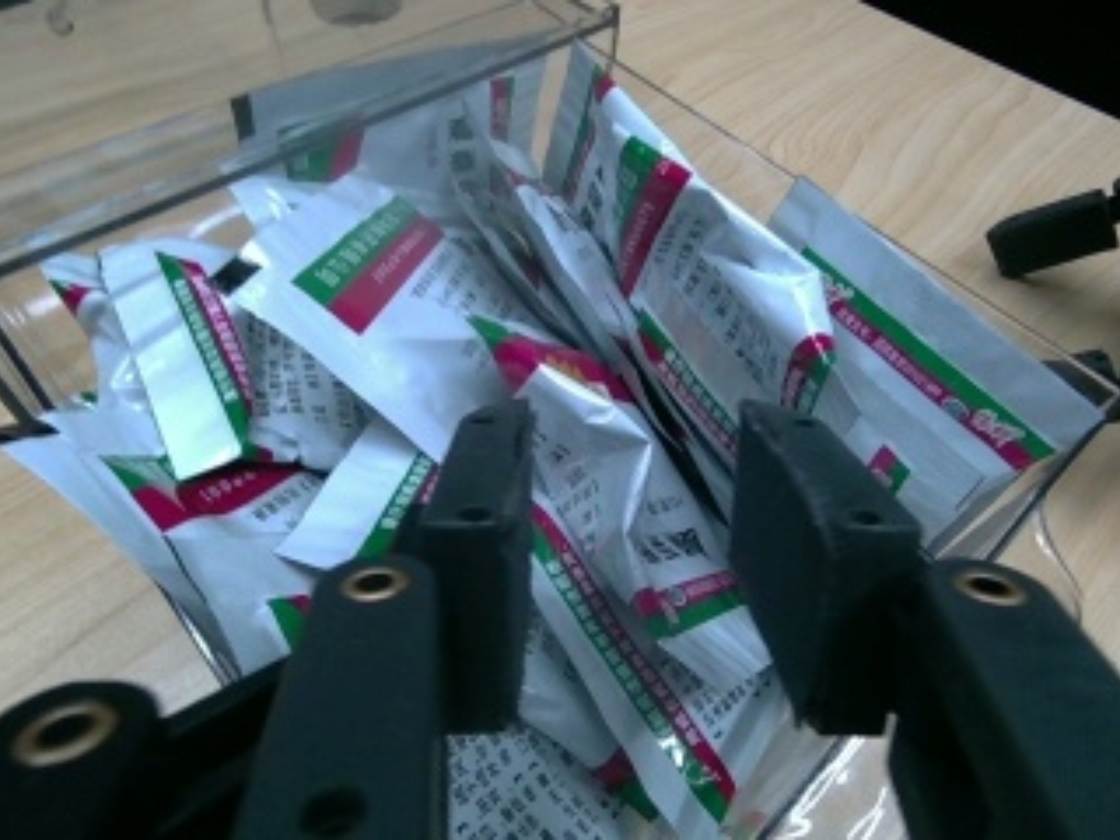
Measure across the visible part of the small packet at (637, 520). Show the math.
Actual size: about 6.8 cm
Endpoints: (503, 325), (745, 677)
Size in the image = sqrt((745 - 503)^2 + (677 - 325)^2) = 427 px
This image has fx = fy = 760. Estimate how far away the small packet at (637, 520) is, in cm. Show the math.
Depth = focal length * actual size / size in the image = 760 * 6.8 / 427 = 12.1 cm
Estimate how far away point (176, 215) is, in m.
0.16
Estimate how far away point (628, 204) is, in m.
0.15
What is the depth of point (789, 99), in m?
0.38
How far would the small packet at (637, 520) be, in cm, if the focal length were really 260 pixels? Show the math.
Depth = focal length * actual size / size in the image = 260 * 6.8 / 427 = 4.1 cm
